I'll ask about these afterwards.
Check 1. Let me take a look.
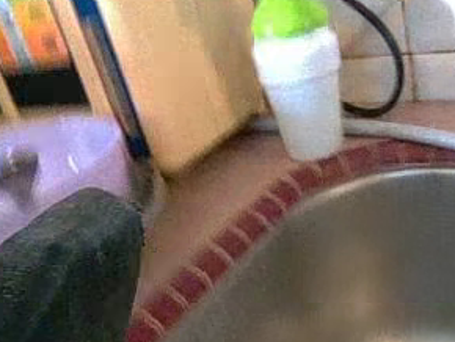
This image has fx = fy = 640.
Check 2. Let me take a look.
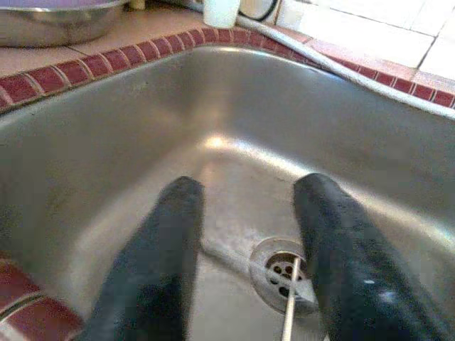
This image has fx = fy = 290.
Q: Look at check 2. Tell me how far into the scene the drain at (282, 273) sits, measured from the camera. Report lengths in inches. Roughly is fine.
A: About 11 in.
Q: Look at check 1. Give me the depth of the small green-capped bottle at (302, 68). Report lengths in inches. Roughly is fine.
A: About 15 in.
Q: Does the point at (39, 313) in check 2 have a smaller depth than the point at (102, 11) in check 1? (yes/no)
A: Yes.
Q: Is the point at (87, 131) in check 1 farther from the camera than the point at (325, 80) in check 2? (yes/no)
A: Yes.
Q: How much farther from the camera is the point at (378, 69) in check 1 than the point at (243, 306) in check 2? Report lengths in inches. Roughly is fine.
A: 7 in.
